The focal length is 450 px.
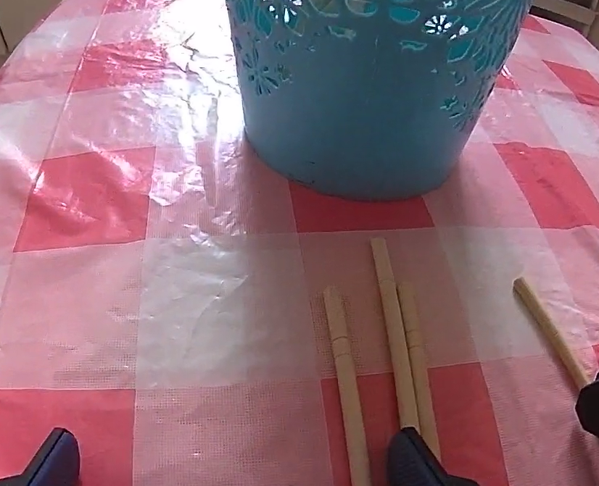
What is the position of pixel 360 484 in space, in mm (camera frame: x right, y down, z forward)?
(18, 64, 107)

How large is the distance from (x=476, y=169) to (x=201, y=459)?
0.554 ft

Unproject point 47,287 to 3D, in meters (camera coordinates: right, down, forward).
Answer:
(-0.088, 0.014, 0.138)

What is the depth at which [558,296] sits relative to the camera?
0.511 feet

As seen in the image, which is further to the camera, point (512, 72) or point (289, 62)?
point (512, 72)

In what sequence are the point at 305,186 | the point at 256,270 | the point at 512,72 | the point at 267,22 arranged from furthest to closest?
the point at 512,72 → the point at 305,186 → the point at 256,270 → the point at 267,22

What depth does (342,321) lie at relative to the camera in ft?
0.460

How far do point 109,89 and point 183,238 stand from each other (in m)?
0.117

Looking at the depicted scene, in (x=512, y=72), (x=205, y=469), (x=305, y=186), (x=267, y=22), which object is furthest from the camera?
(x=512, y=72)

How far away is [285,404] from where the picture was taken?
0.121 m

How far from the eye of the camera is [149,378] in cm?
12.2

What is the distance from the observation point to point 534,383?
0.431ft

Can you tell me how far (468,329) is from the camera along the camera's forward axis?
143 mm

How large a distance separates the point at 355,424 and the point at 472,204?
0.110 meters

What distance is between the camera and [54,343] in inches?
4.91

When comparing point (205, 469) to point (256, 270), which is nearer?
point (205, 469)

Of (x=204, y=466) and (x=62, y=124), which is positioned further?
(x=62, y=124)

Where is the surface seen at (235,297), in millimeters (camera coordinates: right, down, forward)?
(-21, 18, 143)

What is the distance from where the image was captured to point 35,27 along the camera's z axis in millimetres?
273

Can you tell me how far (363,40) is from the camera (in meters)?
0.118

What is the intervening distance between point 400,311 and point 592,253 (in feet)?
0.352

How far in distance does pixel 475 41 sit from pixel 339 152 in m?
0.063

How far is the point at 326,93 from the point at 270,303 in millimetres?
71
